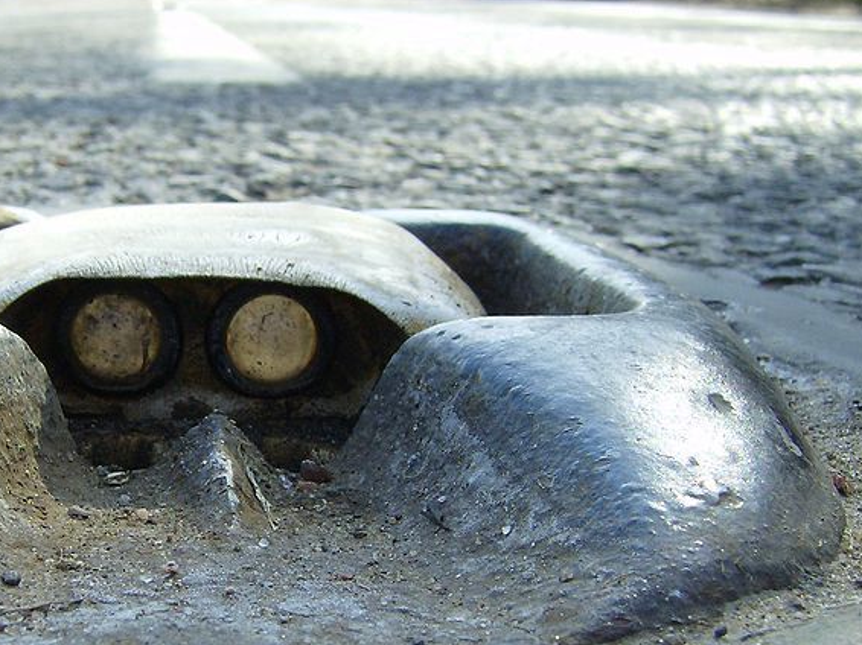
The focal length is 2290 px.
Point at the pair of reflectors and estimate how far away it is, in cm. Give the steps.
Position in the image: (232, 341)
Opposite edges: (63, 338), (325, 341)
Apparent size = sqrt((325 - 63)**2 + (341 - 338)**2) = 262 px
Actual size ~ 4.1 cm
Distance from the camera = focal length * actual size / apparent size = 2290 * 4.1 / 262 = 35.8 cm
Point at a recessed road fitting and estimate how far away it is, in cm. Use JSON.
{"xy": [207, 448], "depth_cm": 35.4}
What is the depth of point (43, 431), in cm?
35.3
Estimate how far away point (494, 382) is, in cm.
34.8
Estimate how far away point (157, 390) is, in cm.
36.1
